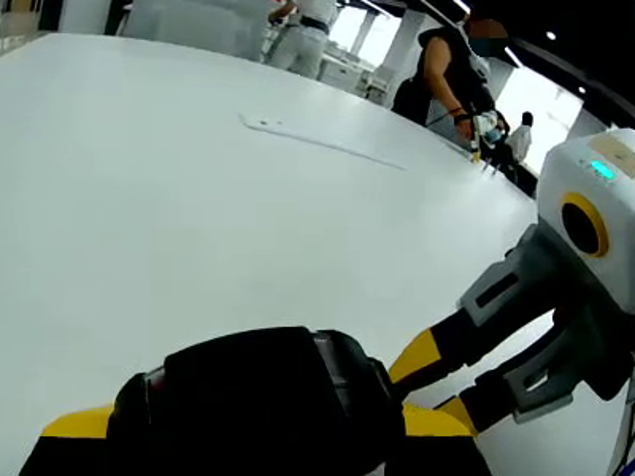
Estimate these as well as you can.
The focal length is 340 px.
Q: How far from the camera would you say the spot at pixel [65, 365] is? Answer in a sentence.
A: Looking through the camera, the spot at pixel [65, 365] is about 11.5 centimetres away.
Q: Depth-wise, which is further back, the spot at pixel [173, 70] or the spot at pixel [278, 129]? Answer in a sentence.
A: Of the spot at pixel [173, 70] and the spot at pixel [278, 129], the one with the larger depth is the spot at pixel [173, 70].
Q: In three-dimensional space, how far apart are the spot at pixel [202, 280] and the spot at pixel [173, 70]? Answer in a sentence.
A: The segment joining the spot at pixel [202, 280] and the spot at pixel [173, 70] has a length of 55.9 centimetres.
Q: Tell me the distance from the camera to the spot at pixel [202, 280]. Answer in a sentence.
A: The camera sees the spot at pixel [202, 280] at a depth of 19.8 centimetres.
